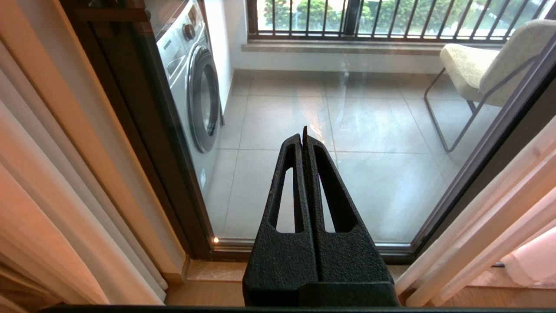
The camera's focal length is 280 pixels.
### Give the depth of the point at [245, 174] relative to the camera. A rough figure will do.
Roughly 87cm.

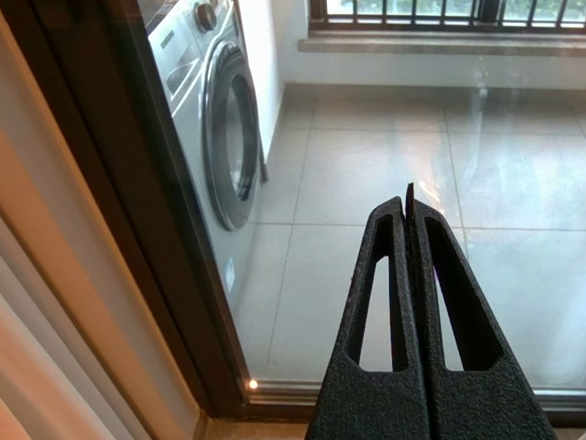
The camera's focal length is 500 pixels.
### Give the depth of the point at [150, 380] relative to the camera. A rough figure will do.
Roughly 82cm.

